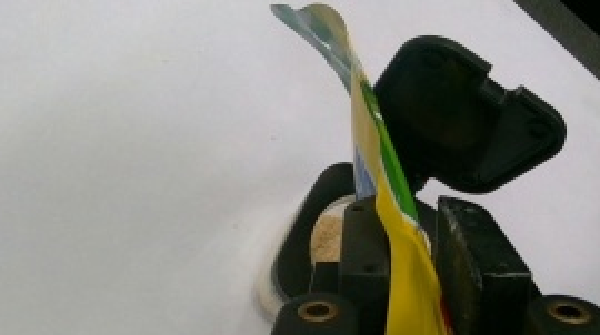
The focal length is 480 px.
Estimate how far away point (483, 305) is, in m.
0.079
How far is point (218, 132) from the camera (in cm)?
29.8
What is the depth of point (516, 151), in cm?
19.8
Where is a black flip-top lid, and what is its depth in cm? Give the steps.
Location: (476, 132)
Edges: (379, 77), (520, 173)
Apparent size = sqrt((520 - 379)^2 + (173 - 77)^2) = 171 px
Real size: about 7.2 cm
Distance = focal length * real size / apparent size = 480 * 7.2 / 171 = 20.2 cm
